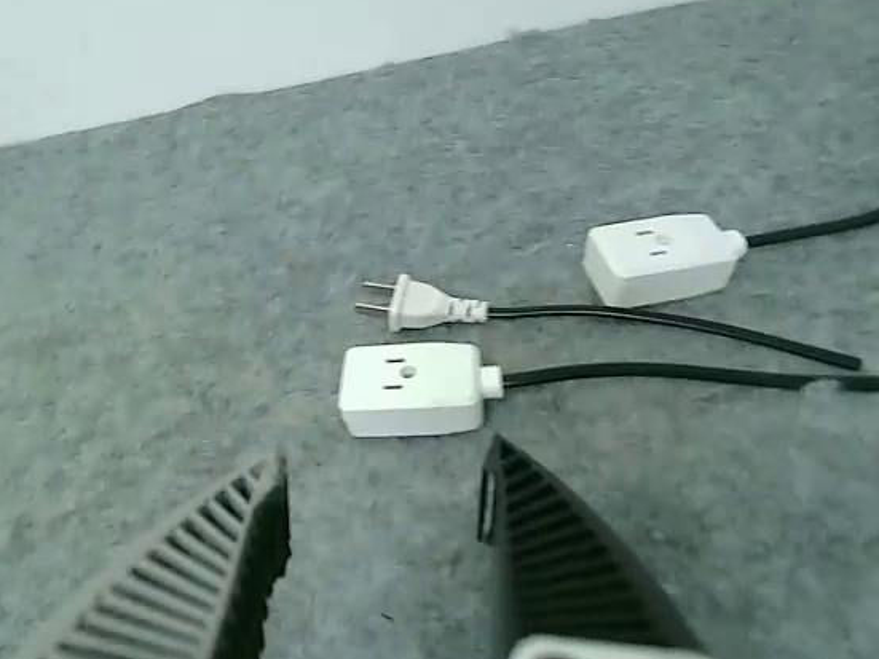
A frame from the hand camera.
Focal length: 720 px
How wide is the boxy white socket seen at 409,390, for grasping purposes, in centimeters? Approximately 3.4 centimeters.
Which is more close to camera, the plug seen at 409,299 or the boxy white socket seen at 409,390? The boxy white socket is nearer the lens.
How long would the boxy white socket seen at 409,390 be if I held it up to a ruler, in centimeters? It comes to about 5.9 centimeters.
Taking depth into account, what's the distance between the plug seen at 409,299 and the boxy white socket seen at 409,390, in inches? The distance is about 2.2 inches.
